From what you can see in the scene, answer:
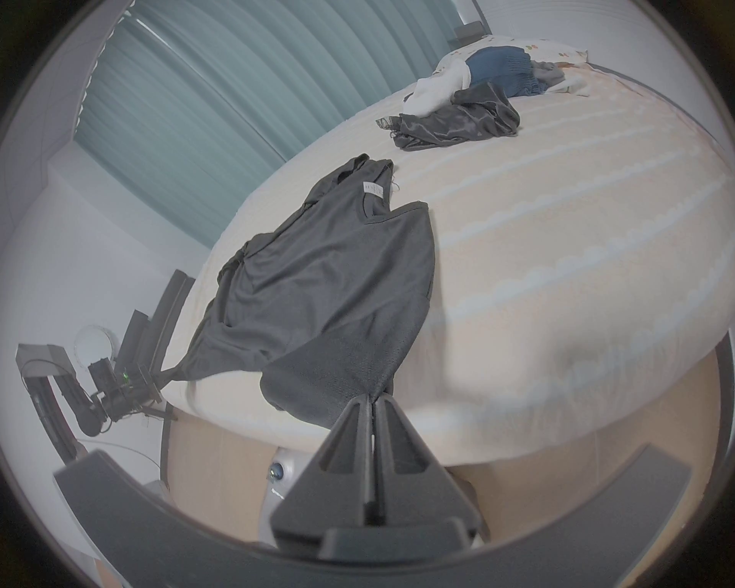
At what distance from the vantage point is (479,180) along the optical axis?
0.651 ft

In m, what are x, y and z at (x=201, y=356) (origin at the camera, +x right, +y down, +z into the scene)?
(-0.363, 0.136, 0.346)

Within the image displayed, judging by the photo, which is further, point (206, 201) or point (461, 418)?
point (206, 201)

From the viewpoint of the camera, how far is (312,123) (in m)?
1.178

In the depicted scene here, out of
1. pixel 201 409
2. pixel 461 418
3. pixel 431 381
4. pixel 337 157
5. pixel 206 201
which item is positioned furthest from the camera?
pixel 206 201

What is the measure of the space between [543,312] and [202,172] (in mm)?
2367

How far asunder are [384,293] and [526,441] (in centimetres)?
16.2

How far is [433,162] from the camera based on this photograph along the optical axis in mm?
260

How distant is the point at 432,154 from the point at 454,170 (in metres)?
0.078

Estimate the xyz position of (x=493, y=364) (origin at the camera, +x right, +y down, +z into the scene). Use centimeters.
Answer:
(8.6, 4.7, 11.6)

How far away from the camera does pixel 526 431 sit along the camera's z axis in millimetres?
91

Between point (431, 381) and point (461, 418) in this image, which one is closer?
point (461, 418)

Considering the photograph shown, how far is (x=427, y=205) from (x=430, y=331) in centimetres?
15.6

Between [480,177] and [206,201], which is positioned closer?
[480,177]

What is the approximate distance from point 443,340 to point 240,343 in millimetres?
296

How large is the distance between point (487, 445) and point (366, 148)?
588 millimetres

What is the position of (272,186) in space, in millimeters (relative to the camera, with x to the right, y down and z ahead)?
(-481, -550, 878)

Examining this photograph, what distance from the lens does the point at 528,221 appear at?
144 millimetres

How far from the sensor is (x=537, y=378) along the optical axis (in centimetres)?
9.7

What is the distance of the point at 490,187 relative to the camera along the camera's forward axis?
185mm

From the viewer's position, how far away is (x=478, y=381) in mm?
116

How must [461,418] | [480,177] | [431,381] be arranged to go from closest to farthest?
[461,418] → [431,381] → [480,177]

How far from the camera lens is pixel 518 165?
176mm
